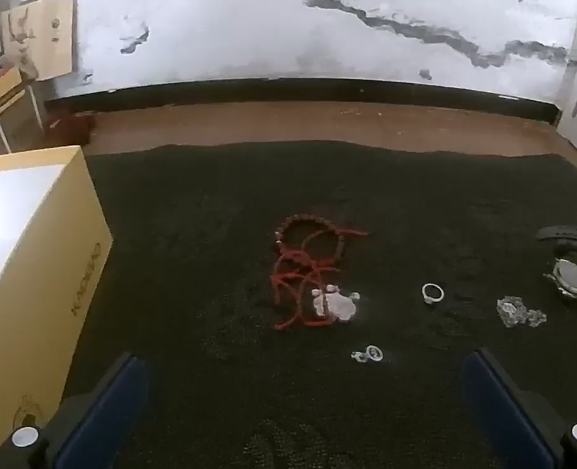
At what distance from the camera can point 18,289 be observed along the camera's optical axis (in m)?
0.19

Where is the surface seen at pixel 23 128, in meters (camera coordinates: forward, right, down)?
(1.202, -1.025, -0.414)

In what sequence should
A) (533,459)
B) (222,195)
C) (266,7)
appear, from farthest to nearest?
(266,7)
(222,195)
(533,459)

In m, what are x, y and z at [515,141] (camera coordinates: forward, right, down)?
(1.447, 0.984, -0.412)

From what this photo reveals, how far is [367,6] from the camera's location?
4.339 ft

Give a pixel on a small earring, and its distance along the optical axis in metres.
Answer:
[367, 354], 0.271 metres

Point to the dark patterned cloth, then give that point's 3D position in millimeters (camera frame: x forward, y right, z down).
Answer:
[300,466], at (212, 6, 145)

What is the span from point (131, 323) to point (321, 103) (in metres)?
1.47

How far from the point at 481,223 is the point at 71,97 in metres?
1.76

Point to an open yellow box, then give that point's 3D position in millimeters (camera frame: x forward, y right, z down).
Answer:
(40,289), at (220, -166, 36)

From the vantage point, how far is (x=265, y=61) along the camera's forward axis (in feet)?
4.85

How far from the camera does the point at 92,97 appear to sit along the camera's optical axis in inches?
59.81

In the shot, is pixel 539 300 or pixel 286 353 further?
pixel 539 300

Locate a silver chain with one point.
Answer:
(519,311)

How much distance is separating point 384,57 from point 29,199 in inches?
59.14

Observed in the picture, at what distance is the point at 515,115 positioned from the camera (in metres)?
1.61

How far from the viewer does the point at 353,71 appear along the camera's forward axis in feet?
4.98

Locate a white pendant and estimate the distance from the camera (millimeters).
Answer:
(338, 305), 303 millimeters

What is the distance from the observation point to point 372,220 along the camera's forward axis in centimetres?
37.8

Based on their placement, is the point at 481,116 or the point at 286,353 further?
the point at 481,116

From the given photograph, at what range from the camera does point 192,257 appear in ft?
1.12

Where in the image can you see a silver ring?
(434, 292)

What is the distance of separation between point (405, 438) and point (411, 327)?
92 mm
